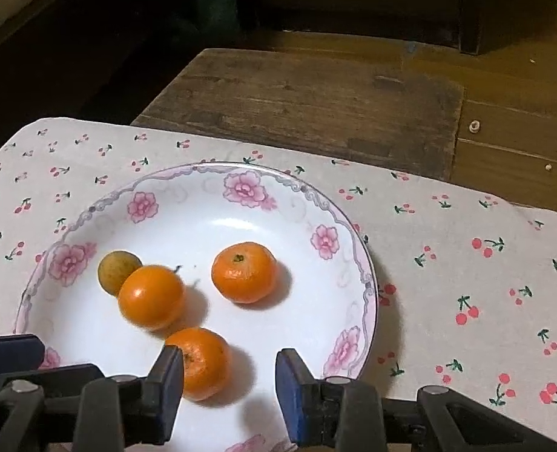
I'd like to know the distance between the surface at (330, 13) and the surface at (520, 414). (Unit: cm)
94.9 centimeters.
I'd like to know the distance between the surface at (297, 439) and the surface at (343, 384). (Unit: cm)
1.7 centimeters.
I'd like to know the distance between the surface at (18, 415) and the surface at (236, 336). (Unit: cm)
16.4 centimeters.
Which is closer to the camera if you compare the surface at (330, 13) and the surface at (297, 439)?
The surface at (297, 439).
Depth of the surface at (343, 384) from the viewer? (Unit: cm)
10.1 centimeters.
